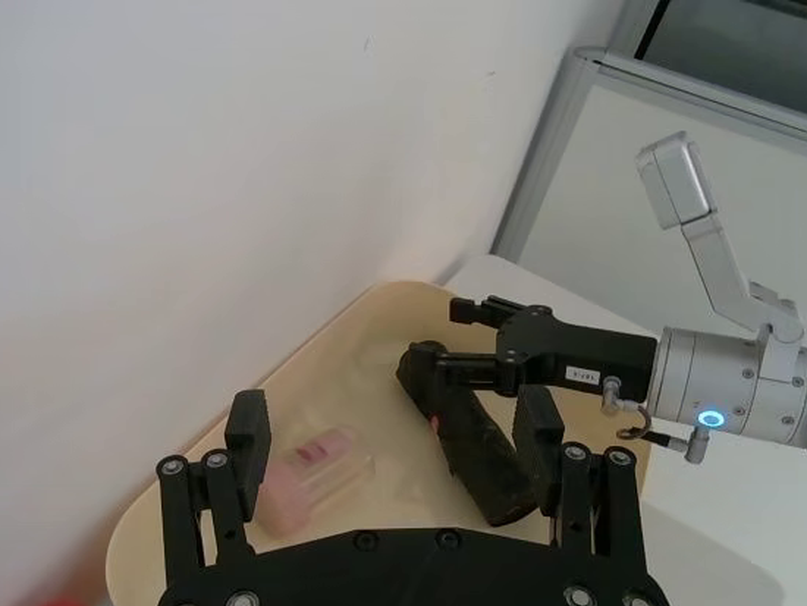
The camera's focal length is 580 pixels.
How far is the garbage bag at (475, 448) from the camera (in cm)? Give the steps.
Physical span ≈ 16.3 cm
Endpoints: (406, 352), (524, 517)
Apparent span = √((524 - 406)² + (517 - 352)²) = 203 px
Distance = focal length × physical span / apparent span = 580 × 16.3 / 203 = 46.6 cm
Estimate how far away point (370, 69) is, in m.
0.319
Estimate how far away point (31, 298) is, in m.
0.200
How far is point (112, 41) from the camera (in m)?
0.181
